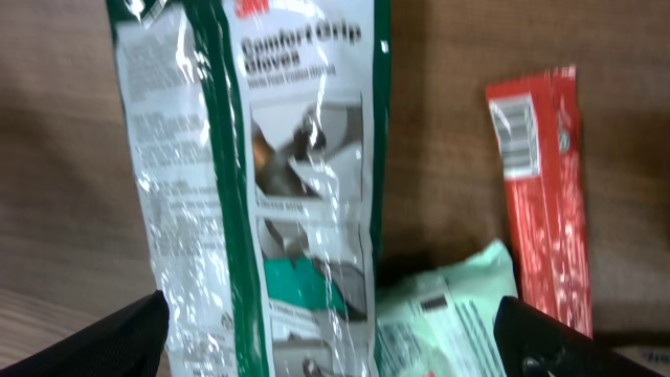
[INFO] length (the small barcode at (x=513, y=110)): 1.3 inches.
